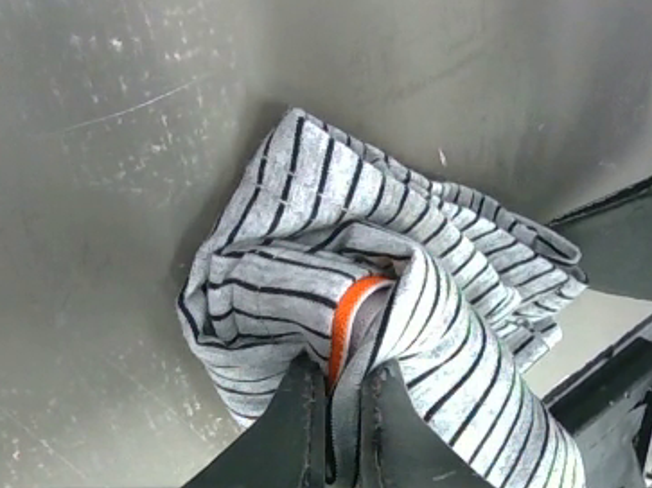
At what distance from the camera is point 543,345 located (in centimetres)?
19.5

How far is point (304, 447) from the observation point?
0.092 metres

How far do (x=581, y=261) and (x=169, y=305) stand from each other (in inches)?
4.80

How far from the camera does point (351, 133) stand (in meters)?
0.153

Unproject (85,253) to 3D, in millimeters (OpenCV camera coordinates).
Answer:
(-43, 2, 127)

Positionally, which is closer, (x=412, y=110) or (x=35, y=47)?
(x=35, y=47)

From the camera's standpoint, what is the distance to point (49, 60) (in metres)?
0.110

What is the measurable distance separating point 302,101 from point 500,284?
68 millimetres

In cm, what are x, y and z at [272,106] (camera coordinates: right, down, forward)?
(-1.0, -2.7, 13.8)

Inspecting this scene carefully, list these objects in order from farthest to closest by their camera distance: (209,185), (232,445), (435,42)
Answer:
(435,42) > (209,185) > (232,445)

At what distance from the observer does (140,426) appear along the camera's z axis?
0.493ft

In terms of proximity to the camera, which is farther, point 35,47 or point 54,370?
point 54,370

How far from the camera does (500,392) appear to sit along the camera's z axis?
0.500 feet

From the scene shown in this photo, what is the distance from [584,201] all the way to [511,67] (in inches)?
2.68

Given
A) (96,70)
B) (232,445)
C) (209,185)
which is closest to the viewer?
(232,445)

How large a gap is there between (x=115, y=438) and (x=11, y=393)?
0.027 metres

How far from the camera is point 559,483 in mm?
167

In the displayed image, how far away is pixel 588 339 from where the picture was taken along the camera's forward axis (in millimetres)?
271

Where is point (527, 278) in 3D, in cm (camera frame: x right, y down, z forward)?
(5.3, 0.9, 18.4)

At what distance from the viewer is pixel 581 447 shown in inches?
12.01

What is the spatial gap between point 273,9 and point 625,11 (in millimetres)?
116

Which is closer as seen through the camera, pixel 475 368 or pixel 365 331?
pixel 365 331

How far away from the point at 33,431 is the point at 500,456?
99mm
